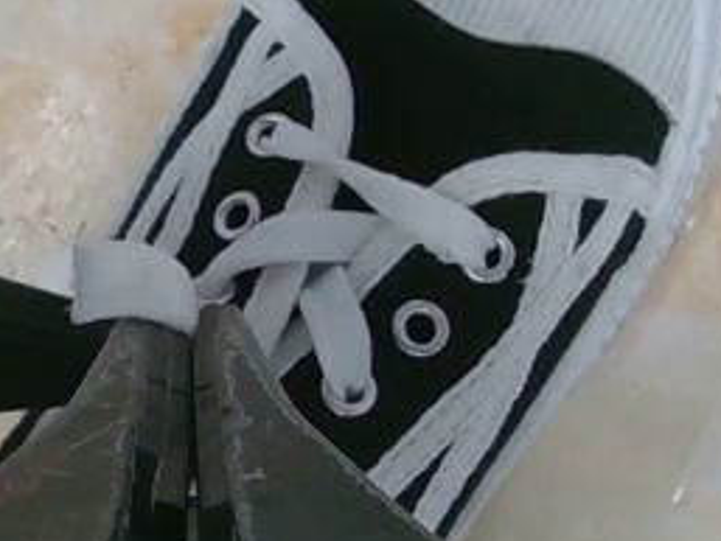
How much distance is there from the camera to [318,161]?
0.657 ft

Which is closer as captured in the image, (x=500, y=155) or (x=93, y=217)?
(x=500, y=155)

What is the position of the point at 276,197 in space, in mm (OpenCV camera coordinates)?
(-14, -12, 200)

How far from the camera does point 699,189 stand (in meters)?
0.235

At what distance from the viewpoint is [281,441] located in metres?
0.101

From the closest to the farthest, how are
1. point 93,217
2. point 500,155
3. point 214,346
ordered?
point 214,346 → point 500,155 → point 93,217

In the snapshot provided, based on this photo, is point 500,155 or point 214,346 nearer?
point 214,346

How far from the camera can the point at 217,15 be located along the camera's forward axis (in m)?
0.260

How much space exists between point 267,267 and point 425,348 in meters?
0.028

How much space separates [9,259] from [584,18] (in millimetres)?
140

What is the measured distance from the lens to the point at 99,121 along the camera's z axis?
26.5cm

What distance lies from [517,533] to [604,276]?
0.067m

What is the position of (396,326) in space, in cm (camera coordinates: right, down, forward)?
(0.5, 0.8, 19.2)

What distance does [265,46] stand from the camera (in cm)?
21.2

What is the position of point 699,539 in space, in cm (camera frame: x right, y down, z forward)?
(6.1, 4.8, 23.3)

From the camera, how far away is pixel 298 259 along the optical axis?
19.5cm

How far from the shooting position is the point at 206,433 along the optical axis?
4.22 inches

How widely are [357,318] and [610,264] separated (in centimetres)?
4.0

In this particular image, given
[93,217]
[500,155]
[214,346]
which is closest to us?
[214,346]

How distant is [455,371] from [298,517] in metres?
0.108

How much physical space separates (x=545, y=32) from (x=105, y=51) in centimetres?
10.9

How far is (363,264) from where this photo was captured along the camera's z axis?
19.4cm

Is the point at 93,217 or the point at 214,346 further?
the point at 93,217
